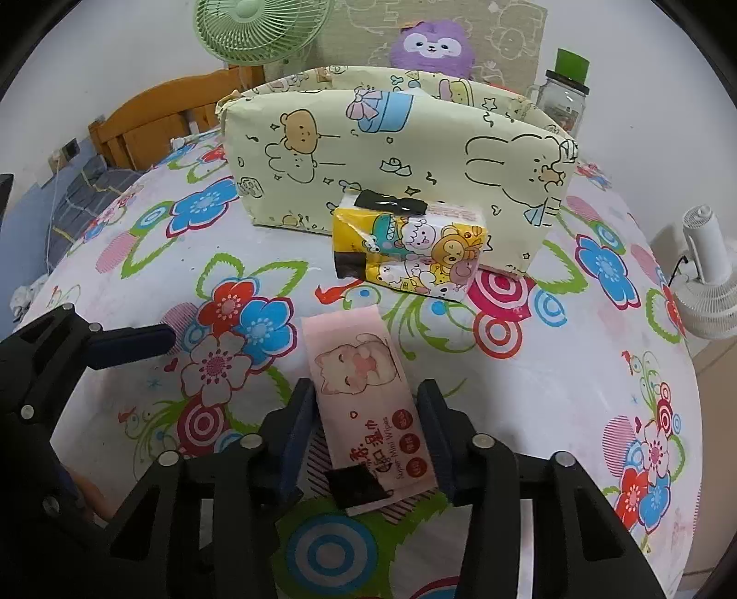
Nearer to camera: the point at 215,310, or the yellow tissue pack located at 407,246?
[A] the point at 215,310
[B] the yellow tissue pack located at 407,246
B
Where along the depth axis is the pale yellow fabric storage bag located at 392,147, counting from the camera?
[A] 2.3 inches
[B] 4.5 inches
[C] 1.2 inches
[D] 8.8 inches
B
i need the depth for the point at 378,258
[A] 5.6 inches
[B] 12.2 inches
A
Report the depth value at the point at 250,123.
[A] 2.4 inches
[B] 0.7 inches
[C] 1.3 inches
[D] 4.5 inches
D
